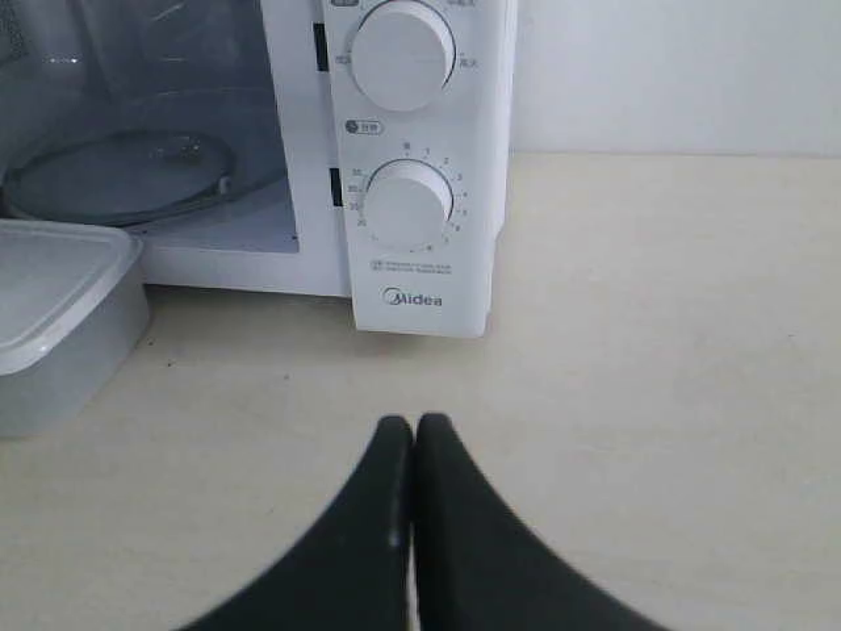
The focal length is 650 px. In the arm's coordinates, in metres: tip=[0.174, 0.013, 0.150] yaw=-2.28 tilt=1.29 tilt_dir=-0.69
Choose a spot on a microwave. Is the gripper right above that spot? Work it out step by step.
Microwave: at (421, 132)
Going straight down, the gripper lands: below the image
Offset right in the image ≈ 0.002 m
Offset up in the image ≈ 0.218 m
Image right, in the arm's axes = (cos(yaw), sin(yaw)) = (cos(-2.28), sin(-2.28)) = (-0.651, -0.759)
Image up, in the arm's axes = (-sin(yaw), cos(yaw)) = (0.759, -0.651)
Move = offset right · image right + offset up · image up = 0.002 · (-0.651, -0.759) + 0.218 · (0.759, -0.651) = (0.164, -0.143) m
Goal = tip + move = (0.174, 0.013) + (0.164, -0.143) = (0.338, -0.130) m
Distance to move = √(0.164² + (-0.143)²) = 0.218 m
Lined up (within 0.02 m)? 0.218 ≥ 0.02, so no
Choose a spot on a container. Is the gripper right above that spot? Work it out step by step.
Container: at (59, 303)
Going straight down, the gripper lands: below the image
Offset right in the image ≈ -0.195 m
Offset up in the image ≈ 0.203 m
Image right, in the arm's axes = (cos(yaw), sin(yaw)) = (cos(-2.28), sin(-2.28)) = (-0.651, -0.759)
Image up, in the arm's axes = (-sin(yaw), cos(yaw)) = (0.759, -0.651)
Move = offset right · image right + offset up · image up = -0.195 · (-0.651, -0.759) + 0.203 · (0.759, -0.651) = (0.281, 0.016) m
Goal = tip + move = (0.174, 0.013) + (0.281, 0.016) = (0.455, 0.029) m
Distance to move = √(0.281² + 0.016²) = 0.281 m
Lined up (within 0.02 m)? 0.281 ≥ 0.02, so no
